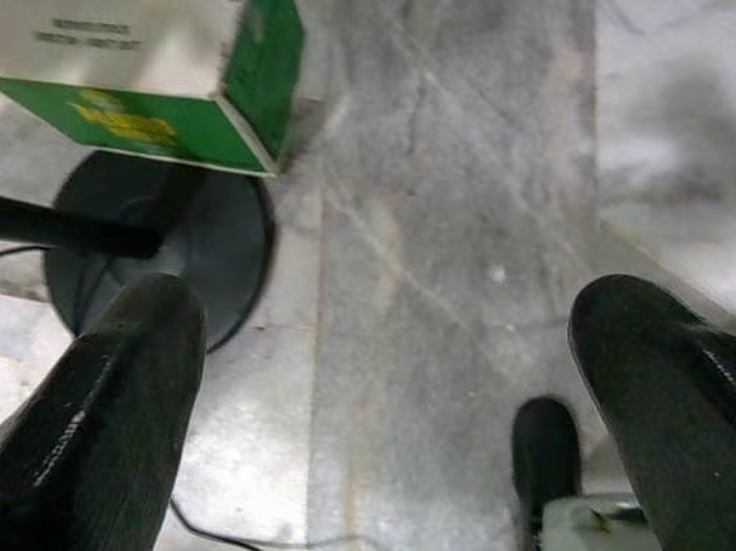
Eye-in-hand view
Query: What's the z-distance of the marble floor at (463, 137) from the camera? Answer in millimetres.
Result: It's about 713 millimetres away.
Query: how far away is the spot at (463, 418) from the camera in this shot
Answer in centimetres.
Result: It's 67.7 centimetres away.
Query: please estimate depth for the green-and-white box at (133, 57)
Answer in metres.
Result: About 0.559 metres.
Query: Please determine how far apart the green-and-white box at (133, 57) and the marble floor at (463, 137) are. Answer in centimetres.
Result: It comes to 38.2 centimetres.
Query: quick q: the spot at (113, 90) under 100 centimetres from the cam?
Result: yes
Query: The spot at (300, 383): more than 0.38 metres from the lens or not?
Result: yes
